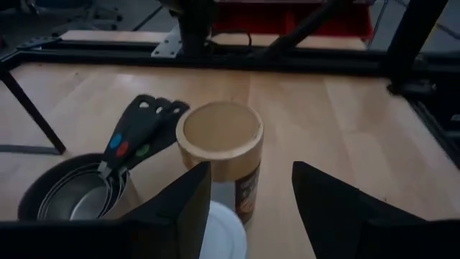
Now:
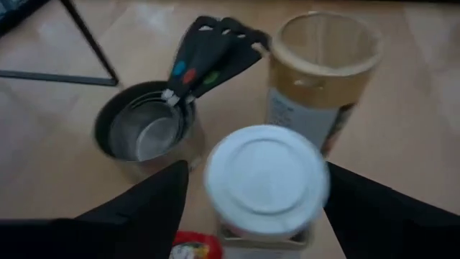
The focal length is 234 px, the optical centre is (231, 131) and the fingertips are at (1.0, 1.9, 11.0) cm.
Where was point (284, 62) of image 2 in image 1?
[185, 150]
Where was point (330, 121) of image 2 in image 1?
[233, 192]
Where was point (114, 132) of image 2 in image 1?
[46, 205]
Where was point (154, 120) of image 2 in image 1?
[91, 190]
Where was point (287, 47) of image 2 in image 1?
[186, 138]
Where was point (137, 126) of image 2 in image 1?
[73, 197]
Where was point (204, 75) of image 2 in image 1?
[136, 148]
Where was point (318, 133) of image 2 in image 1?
[231, 202]
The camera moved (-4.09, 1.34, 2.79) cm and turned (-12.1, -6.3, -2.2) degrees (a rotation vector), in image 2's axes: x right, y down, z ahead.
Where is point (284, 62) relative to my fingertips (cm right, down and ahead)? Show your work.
Match in image 1: (185, 150)
Lens distortion: small
With the camera's turn undone = (185, 150) rotated by (12.1, 6.3, 2.2) degrees = (211, 99)
Disparity in x = 211 - 284 = -73 px
Pixels from centre = 211 - 231 = -20 px
Depth = (focal length × move right - pixels from centre × move ahead) / disparity = (234 × (-4.09) - (-20) × 2.79) / (-73) = (-957.06 - (-55.8)) / (-73) = -901.26 / (-73) = 12.3 cm
Right of the camera = (x - centre x) × depth / focal length = (284 - 231) × 12.3 / 234 = 2.8 cm
Down from the camera = (y - centre y) × depth / focal length = (62 - 131) × 12.3 / 234 = -3.6 cm
Offset = (right, down, depth) - fingertips = (2.8, -3.6, 12.3) - (1.0, 1.9, 11.0) = (1.8, -5.5, 1.3) cm
Between the fingers? no
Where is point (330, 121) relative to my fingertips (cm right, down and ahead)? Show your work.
Match in image 1: (233, 192)
Lens distortion: small
With the camera's turn undone = (233, 192) rotated by (12.1, 6.3, 2.2) degrees = (257, 142)
Disparity in x = 257 - 330 = -73 px
Pixels from centre = 257 - 231 = 26 px
Depth = (focal length × move right - pixels from centre × move ahead) / disparity = (234 × (-4.09) - 26 × 2.79) / (-73) = (-957.06 - 72.54) / (-73) = -1029.6 / (-73) = 14.1 cm
Right of the camera = (x - centre x) × depth / focal length = (330 - 231) × 14.1 / 234 = 6.0 cm
Down from the camera = (y - centre y) × depth / focal length = (121 - 131) × 14.1 / 234 = -0.6 cm
Offset = (right, down, depth) - fingertips = (6.0, -0.6, 14.1) - (1.0, 1.9, 11.0) = (5.0, -2.5, 3.1) cm
Between the fingers? no
